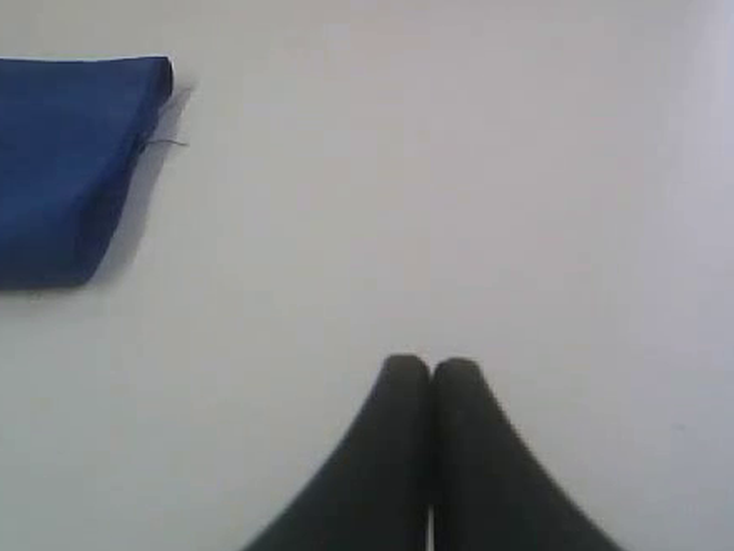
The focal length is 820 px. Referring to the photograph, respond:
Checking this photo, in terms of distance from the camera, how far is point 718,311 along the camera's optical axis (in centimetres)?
35.0

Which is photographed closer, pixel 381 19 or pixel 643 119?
pixel 643 119

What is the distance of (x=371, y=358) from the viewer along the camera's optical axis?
0.338m

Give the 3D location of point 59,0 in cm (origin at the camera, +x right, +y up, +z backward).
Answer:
(-22.6, 20.3, -61.4)

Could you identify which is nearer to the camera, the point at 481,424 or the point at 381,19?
the point at 481,424

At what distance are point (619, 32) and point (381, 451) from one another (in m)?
0.532

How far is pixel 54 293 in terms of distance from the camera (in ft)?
1.225

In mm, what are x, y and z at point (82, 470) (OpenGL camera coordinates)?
(-98, -67, -305)

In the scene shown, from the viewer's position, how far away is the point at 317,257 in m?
0.386

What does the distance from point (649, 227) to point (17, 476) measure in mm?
289

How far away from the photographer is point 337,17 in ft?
1.923

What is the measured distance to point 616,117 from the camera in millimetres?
472

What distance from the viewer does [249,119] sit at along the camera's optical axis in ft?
1.573

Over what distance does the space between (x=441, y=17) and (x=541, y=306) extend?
304 mm

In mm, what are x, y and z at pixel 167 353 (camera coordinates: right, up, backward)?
(-80, -31, -345)

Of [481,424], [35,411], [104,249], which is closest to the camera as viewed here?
[481,424]

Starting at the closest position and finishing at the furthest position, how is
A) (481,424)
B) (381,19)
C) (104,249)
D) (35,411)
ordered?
(481,424) < (35,411) < (104,249) < (381,19)

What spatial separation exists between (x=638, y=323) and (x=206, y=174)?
9.15 inches

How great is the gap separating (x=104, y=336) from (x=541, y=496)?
0.299 metres

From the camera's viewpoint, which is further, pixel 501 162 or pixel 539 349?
pixel 501 162

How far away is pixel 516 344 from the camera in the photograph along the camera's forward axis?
340 millimetres

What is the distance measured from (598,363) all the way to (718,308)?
66 millimetres

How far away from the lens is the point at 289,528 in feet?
0.254
